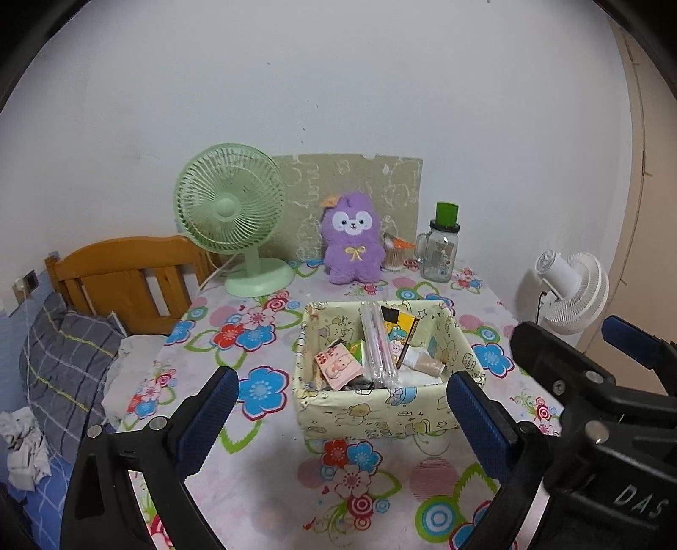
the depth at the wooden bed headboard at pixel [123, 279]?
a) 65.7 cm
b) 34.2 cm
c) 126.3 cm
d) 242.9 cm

a) 65.7 cm

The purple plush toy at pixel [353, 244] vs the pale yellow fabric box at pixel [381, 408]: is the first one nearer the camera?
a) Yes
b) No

b) No

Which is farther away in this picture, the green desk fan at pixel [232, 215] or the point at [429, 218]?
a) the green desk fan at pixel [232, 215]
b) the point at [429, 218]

b) the point at [429, 218]

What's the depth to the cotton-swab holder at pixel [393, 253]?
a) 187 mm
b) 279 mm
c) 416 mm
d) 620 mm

d) 620 mm

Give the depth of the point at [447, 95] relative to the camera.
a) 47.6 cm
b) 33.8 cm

a) 47.6 cm

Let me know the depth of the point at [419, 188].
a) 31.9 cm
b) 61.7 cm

b) 61.7 cm

